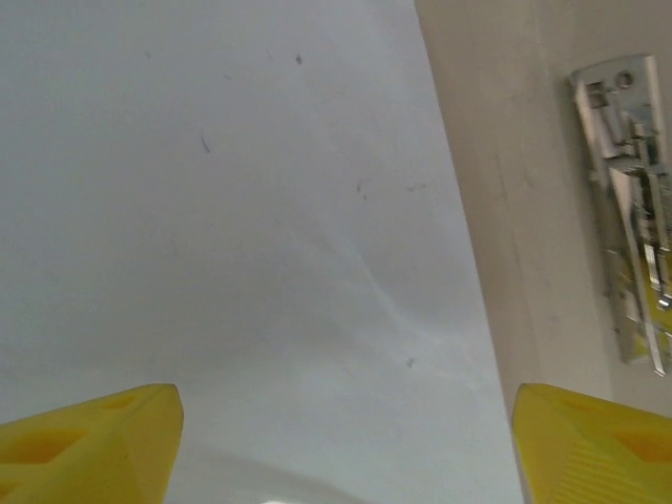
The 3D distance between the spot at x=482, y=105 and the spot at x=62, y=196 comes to 128 mm.
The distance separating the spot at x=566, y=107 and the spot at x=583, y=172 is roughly 22 mm.
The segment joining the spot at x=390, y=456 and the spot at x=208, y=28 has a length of 142 mm.
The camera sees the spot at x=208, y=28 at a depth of 117 mm.
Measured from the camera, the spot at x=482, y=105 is 129 mm away.
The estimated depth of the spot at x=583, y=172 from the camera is 135 mm.
